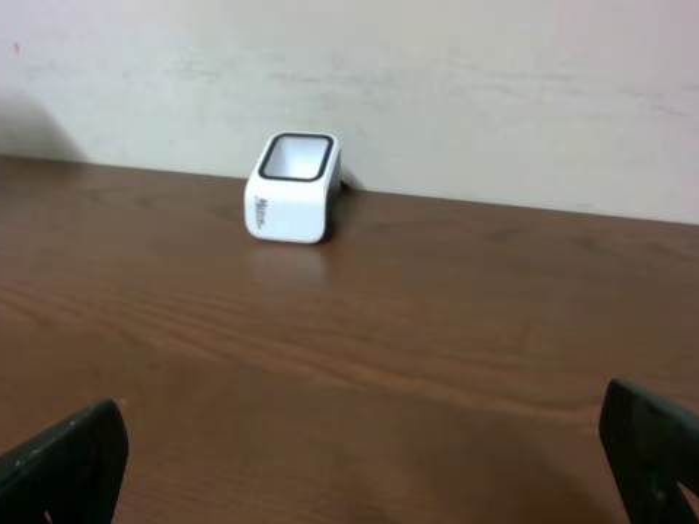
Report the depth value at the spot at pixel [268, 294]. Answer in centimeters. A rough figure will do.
Somewhere near 43 cm.

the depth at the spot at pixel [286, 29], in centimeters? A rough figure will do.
Around 57 cm.

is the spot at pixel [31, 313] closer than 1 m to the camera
yep

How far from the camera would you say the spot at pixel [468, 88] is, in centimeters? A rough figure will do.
Maybe 55 cm.

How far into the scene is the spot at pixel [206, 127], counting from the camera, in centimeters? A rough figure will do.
I'd say 66 cm.

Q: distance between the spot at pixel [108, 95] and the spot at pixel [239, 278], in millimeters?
The distance is about 419 mm.

